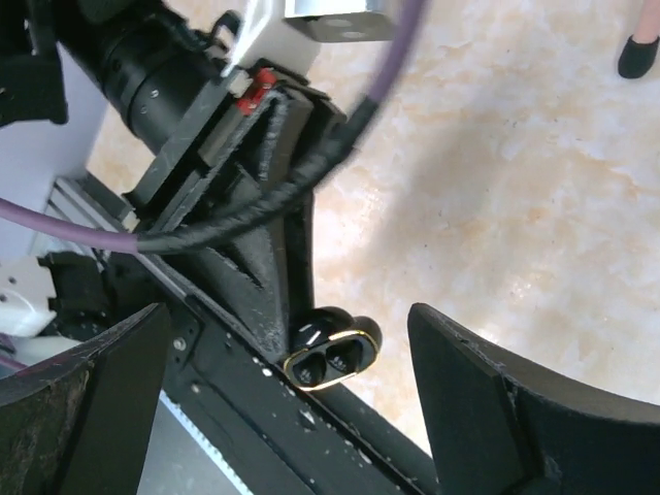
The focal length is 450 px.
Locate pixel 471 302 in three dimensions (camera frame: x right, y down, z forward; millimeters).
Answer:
(112, 44, 363)

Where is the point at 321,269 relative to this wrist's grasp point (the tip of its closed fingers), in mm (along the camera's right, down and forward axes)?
(4, 0, 286)

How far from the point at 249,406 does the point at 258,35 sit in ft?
1.272

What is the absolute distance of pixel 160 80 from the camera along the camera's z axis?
0.200 meters

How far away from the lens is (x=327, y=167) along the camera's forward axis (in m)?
0.138

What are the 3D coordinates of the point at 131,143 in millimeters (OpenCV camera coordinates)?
(-275, -144, 600)

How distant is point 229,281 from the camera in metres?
0.212

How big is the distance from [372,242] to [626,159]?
7.78 inches

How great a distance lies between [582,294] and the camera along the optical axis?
327 millimetres

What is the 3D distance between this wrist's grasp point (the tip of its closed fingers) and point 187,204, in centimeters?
7.8

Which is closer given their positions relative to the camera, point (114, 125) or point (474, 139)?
point (474, 139)

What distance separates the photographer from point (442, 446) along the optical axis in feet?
0.384

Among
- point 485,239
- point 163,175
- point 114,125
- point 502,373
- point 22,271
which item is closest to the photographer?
point 502,373

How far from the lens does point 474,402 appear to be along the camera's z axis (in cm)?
9.7

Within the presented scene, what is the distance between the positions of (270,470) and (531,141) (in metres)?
0.381

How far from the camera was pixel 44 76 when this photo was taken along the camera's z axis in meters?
0.189

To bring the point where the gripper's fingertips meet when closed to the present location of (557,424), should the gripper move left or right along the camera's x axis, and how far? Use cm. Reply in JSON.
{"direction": "right", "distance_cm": 4.8}

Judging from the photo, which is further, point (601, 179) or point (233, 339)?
point (233, 339)

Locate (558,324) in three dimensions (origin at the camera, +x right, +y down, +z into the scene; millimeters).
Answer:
(165, 56, 333)

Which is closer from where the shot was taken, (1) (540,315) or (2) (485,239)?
(1) (540,315)

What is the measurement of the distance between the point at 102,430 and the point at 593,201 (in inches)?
13.46

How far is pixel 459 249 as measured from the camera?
371 millimetres

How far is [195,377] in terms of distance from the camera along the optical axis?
49.7cm

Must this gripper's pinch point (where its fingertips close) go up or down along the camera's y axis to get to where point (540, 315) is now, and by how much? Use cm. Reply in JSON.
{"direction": "down", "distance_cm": 2.9}

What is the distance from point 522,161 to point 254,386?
12.92 inches

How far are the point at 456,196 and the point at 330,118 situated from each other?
0.193 m

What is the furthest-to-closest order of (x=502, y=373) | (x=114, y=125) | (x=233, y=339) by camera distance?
(x=114, y=125) → (x=233, y=339) → (x=502, y=373)
